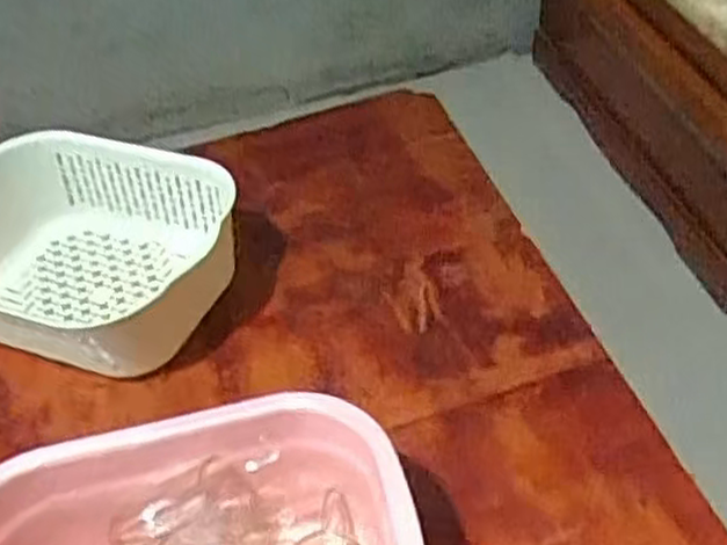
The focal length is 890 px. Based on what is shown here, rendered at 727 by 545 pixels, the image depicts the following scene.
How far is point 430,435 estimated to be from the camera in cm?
69.6

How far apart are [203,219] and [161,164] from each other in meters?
0.065

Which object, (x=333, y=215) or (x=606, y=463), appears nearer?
(x=606, y=463)

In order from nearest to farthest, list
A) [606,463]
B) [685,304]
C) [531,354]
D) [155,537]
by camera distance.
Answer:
[155,537] < [606,463] < [531,354] < [685,304]

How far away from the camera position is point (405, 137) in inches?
39.19

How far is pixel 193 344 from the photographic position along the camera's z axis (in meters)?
0.809

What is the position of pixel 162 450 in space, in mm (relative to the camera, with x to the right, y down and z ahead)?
(-138, 123, 622)

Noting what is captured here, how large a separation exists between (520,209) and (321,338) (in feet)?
3.128

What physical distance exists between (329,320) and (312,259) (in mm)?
75

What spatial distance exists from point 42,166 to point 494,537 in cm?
56.4

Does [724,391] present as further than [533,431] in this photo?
Yes

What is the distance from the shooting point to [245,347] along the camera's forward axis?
2.652 ft

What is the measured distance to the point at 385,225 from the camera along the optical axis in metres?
0.886

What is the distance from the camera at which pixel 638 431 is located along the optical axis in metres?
0.681

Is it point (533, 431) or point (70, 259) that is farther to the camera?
point (70, 259)

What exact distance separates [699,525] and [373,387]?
0.278 metres

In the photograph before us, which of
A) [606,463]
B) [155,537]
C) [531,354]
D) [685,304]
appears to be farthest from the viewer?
[685,304]

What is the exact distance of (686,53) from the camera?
1.072 meters

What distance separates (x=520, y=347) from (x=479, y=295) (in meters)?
0.063

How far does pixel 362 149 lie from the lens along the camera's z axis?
1.015 m

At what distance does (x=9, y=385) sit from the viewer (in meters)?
0.809

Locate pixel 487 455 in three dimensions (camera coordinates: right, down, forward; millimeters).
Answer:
(96, 141, 683)

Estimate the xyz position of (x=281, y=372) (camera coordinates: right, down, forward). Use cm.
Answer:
(-7.2, 8.8, 78.8)
